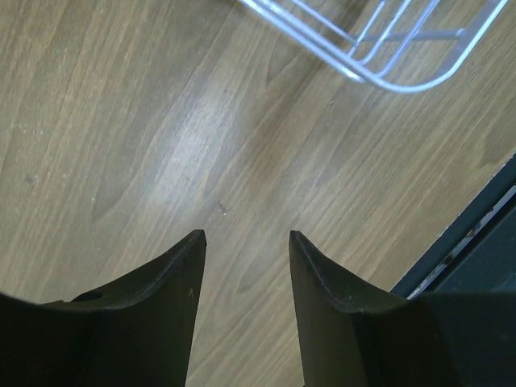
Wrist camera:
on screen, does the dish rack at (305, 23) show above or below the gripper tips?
Above
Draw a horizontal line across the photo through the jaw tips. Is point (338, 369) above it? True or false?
False
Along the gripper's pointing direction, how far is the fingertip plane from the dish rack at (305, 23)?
14.1 cm
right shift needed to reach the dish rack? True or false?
True
